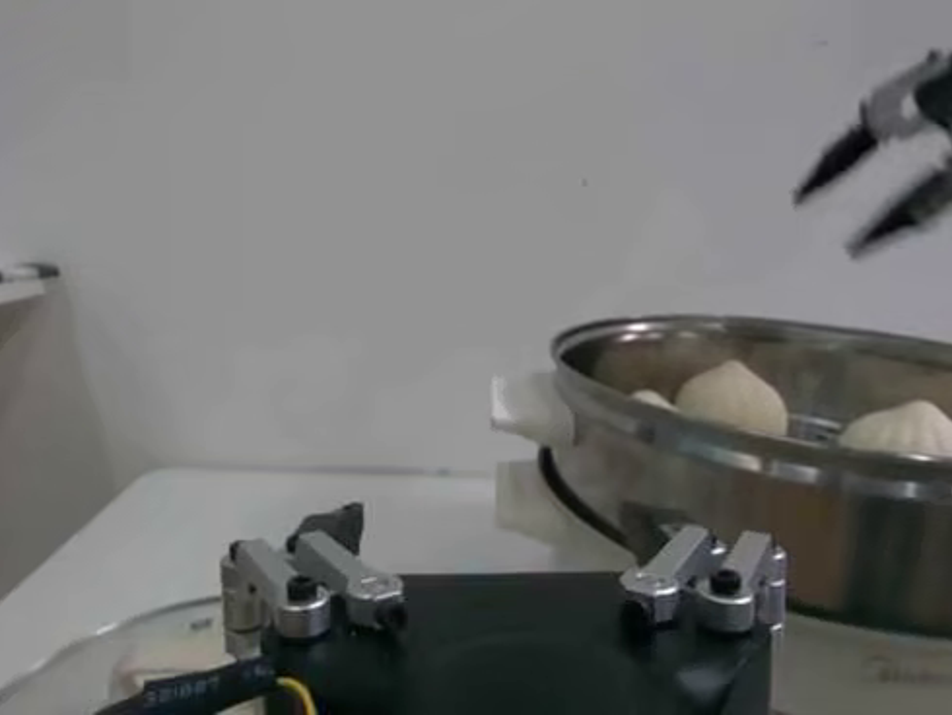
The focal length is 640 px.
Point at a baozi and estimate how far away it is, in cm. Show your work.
Pixel: (733, 397)
Edge pixels: (686, 381), (785, 407)
Size in the image = sqrt((785 - 686)^2 + (407 - 381)^2) = 102 px
Real size ≈ 6.6 cm
Distance = focal length * real size / size in the image = 640 * 6.6 / 102 = 41.4 cm
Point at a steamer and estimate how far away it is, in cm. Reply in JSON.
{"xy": [805, 515], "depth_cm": 25.1}
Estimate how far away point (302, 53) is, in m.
0.61
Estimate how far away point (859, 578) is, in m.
0.25
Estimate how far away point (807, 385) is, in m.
0.46
